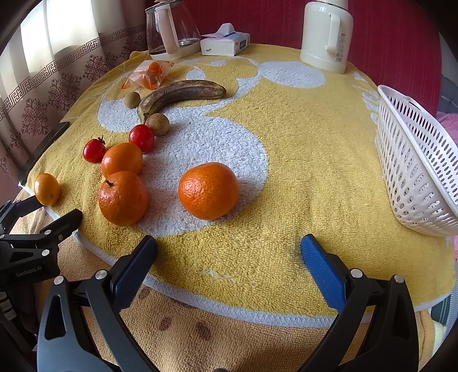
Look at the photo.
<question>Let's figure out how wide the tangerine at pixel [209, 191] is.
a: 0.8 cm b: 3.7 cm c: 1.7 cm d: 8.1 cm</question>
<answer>b: 3.7 cm</answer>
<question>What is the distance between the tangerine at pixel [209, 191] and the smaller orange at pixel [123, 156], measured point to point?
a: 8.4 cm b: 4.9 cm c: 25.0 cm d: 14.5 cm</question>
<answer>a: 8.4 cm</answer>
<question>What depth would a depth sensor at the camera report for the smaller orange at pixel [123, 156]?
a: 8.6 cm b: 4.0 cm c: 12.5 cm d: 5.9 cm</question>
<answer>c: 12.5 cm</answer>
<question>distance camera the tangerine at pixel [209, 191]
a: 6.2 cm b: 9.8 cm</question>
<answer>b: 9.8 cm</answer>
